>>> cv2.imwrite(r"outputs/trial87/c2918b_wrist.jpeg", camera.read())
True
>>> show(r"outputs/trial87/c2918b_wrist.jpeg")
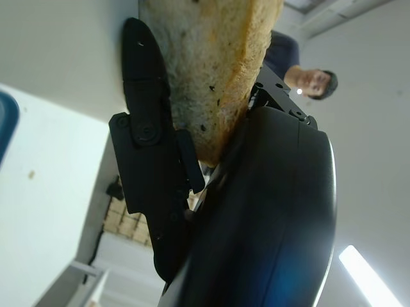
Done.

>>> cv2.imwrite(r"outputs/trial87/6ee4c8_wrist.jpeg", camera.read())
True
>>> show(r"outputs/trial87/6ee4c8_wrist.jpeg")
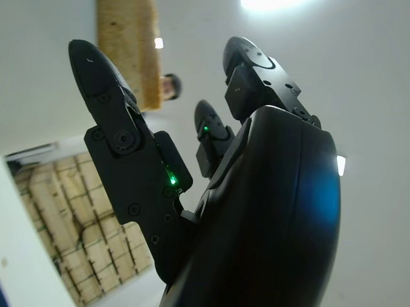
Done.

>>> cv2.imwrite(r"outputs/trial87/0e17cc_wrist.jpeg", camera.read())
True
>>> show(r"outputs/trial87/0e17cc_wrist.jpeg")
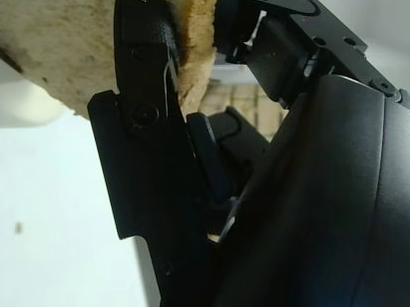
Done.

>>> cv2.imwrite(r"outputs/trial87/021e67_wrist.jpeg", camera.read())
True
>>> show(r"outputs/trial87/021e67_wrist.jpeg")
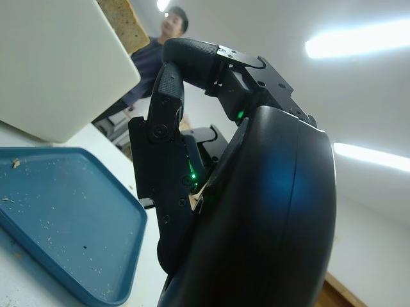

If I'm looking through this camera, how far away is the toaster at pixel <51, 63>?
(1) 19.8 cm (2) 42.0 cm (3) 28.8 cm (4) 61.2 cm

1

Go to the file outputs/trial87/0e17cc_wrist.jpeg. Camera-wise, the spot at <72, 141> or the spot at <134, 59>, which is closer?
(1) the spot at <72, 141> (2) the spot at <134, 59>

2

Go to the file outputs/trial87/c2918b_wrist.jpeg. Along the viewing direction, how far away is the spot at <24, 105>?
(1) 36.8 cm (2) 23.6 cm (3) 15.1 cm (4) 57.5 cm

2

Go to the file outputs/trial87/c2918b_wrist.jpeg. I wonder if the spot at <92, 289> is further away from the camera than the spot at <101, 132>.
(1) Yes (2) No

1

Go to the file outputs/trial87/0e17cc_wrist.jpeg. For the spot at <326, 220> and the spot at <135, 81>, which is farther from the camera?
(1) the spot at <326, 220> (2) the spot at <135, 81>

2

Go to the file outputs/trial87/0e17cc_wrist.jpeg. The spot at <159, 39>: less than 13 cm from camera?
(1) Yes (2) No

1

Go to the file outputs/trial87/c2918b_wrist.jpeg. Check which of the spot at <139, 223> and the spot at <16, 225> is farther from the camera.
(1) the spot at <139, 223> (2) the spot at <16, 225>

1

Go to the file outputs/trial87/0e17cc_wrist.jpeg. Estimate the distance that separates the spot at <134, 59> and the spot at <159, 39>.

0.9 cm

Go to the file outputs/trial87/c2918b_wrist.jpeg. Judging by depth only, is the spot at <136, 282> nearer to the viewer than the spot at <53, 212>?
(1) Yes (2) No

2

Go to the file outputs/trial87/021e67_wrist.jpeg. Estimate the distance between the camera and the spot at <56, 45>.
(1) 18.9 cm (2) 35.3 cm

1

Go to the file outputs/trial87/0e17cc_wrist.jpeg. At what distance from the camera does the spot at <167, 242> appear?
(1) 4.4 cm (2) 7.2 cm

2

